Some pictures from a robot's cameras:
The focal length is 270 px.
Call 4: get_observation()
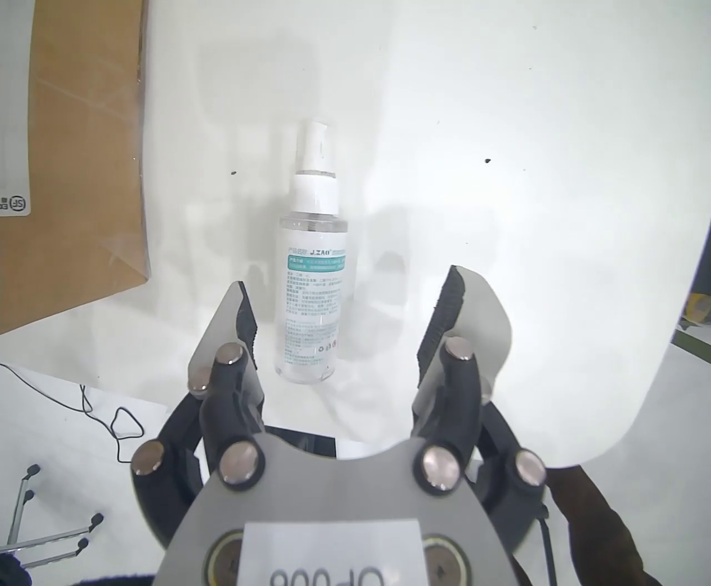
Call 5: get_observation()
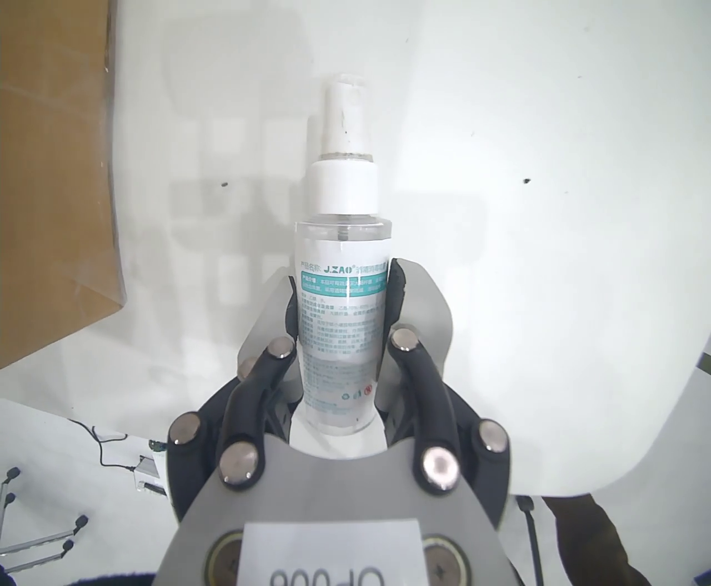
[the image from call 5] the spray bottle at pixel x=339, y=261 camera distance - 9.2 cm
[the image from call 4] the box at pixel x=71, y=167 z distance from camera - 13.0 cm
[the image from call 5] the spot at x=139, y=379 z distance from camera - 18.6 cm
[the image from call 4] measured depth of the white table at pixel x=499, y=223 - 15.2 cm
